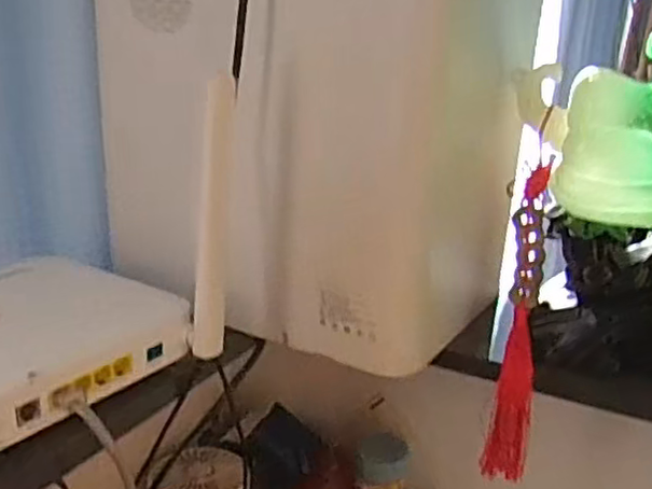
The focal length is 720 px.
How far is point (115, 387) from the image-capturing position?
0.420 m

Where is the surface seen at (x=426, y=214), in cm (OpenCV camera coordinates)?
(6.4, -1.8, 45.3)

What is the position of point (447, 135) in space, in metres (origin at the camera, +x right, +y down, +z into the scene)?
(0.076, -0.066, 0.446)

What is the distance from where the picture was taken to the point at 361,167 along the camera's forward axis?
0.446 metres

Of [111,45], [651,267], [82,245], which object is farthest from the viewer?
[82,245]

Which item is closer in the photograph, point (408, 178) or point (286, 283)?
point (408, 178)

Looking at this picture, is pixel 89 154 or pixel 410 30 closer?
pixel 410 30

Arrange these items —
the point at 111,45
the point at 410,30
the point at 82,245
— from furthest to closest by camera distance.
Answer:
the point at 82,245
the point at 111,45
the point at 410,30

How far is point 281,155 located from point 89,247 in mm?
195

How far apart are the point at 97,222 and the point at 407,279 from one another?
0.253 m

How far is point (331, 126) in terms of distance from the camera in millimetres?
446

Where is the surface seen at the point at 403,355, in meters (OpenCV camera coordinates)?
(0.052, 0.074, 0.470)

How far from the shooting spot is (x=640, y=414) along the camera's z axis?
0.476 m

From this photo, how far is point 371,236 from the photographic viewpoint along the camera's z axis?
0.453m

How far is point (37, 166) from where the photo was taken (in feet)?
1.806

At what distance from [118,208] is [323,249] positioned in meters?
0.176

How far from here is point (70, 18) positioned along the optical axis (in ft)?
1.693

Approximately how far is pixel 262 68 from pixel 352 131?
68 millimetres

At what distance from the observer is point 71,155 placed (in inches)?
21.70

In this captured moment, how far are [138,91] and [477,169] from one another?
0.237m

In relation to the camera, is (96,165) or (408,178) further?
(96,165)

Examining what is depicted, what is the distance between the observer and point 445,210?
46.9 cm

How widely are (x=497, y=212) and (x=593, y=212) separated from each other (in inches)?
3.27
